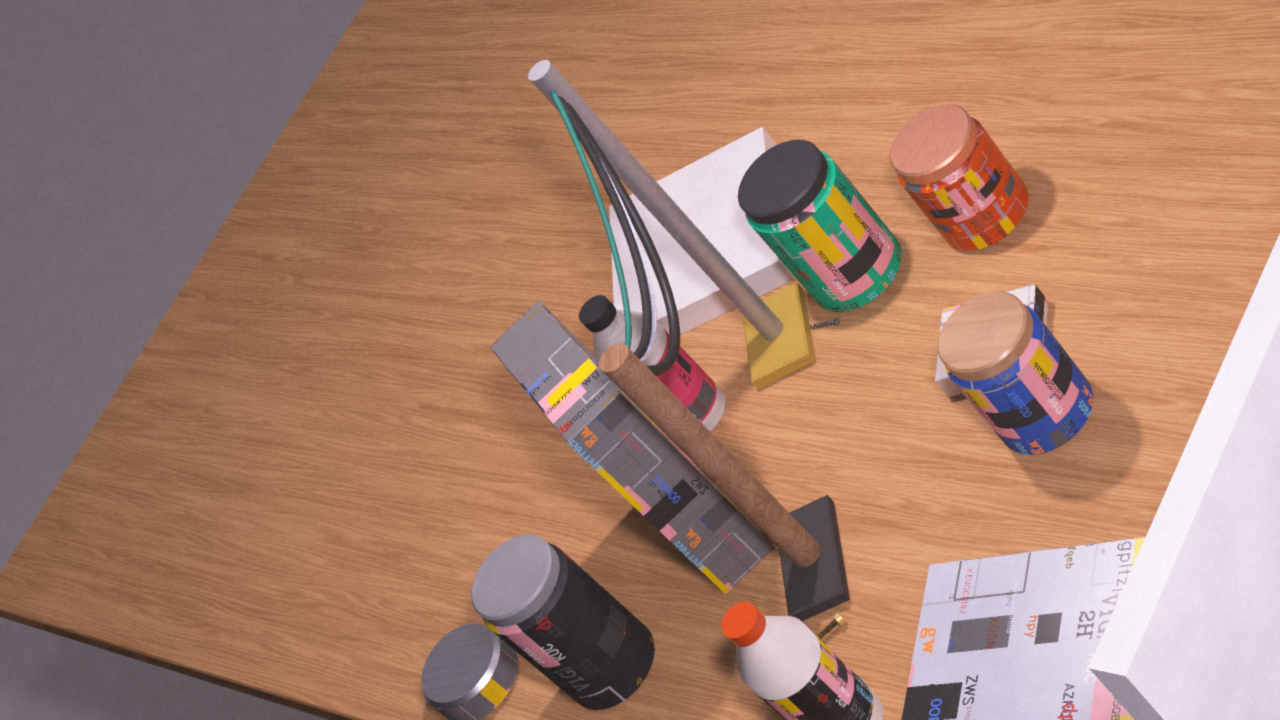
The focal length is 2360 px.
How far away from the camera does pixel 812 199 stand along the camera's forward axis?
6.477ft

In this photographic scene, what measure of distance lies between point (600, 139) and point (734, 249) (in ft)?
0.948

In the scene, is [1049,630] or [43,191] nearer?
[1049,630]

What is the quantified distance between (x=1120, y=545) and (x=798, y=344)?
16.27 inches

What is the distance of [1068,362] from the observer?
181.5 centimetres

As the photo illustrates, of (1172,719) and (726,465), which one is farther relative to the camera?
(726,465)

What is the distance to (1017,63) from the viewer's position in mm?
2132

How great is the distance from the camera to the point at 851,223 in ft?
6.572

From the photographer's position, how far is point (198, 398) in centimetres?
258.1

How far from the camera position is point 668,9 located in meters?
2.503

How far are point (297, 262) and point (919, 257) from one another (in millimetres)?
847

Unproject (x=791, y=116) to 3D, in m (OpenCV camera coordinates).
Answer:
(0.146, -0.234, 2.275)

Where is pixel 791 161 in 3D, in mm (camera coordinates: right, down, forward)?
(128, -168, 2000)

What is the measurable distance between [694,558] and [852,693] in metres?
0.219

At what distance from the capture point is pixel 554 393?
1852mm

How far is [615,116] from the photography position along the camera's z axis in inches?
96.18

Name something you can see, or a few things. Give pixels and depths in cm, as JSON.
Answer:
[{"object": "bolt", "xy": [832, 625], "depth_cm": 185.4}]

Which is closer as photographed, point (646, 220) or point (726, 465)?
point (726, 465)
